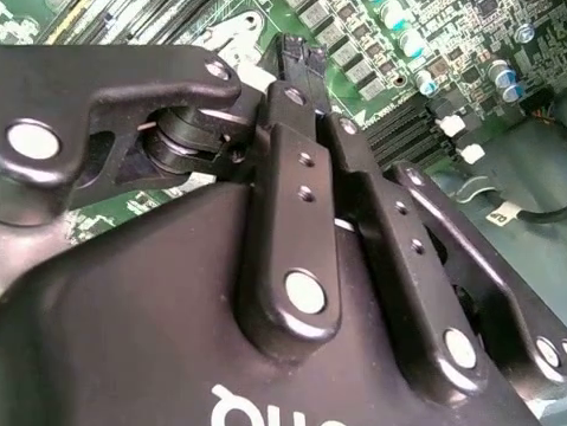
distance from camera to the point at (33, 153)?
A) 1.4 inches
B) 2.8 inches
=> B
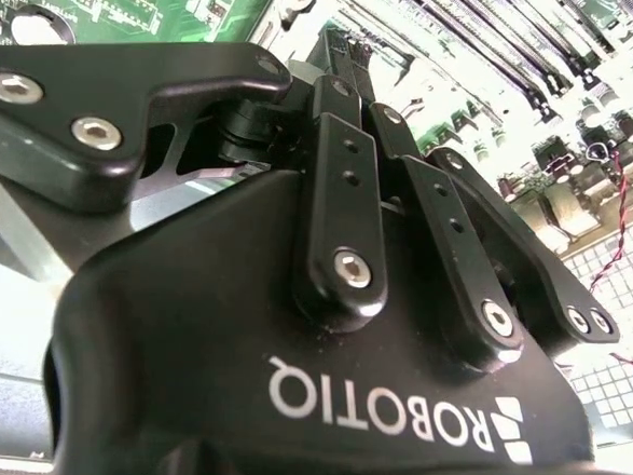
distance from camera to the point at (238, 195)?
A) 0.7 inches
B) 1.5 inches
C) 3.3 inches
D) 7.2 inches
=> C
